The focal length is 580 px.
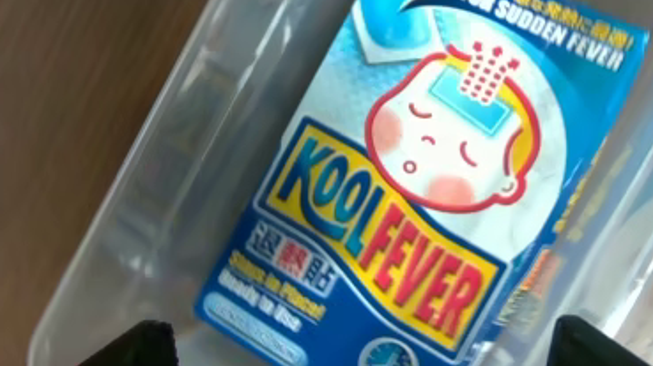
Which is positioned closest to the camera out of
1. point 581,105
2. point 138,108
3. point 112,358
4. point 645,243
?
point 112,358

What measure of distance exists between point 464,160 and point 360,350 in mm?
77

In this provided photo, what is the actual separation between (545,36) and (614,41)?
24 mm

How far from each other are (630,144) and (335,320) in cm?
13.2

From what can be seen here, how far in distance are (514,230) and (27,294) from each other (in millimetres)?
229

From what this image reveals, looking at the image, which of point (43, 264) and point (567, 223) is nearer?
point (567, 223)

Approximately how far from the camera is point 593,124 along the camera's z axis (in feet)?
0.638

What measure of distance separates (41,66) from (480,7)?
214mm

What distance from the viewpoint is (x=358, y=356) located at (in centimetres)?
20.8

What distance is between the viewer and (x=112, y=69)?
0.905ft

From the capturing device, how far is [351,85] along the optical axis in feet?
0.687

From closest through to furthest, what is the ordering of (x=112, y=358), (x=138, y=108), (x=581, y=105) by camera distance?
(x=112, y=358)
(x=581, y=105)
(x=138, y=108)

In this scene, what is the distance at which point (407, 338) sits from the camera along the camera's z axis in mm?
205

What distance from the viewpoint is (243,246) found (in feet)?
0.717

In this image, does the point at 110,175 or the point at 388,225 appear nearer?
the point at 388,225

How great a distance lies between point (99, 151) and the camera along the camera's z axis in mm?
277

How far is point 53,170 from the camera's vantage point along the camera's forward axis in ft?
0.929

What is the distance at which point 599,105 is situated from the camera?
19.4 centimetres

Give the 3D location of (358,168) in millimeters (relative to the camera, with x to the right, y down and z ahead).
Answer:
(12, -5, 208)

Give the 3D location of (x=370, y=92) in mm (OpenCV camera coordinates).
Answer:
(16, -33, 208)

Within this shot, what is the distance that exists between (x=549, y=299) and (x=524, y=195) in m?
0.052

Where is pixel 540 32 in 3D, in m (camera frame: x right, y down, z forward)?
(0.075, -0.053, 0.195)
